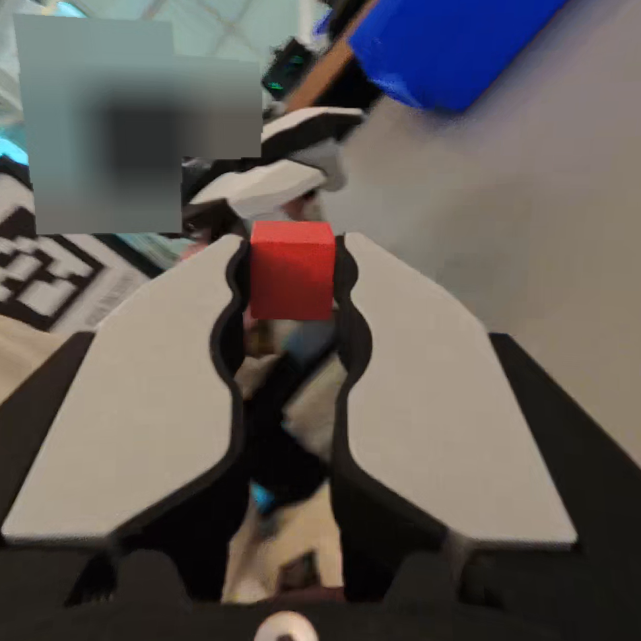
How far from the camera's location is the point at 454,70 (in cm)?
42.4

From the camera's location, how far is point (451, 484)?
0.071 metres

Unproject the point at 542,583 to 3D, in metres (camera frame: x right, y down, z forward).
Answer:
(0.024, 0.028, 0.062)

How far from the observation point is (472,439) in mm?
77

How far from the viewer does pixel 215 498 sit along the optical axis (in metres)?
0.071

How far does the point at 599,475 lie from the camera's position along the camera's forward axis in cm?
7.4

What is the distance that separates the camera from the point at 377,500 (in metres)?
0.070

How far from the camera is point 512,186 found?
0.311m

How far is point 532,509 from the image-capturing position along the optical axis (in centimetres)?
6.9

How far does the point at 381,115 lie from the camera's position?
2.287 feet
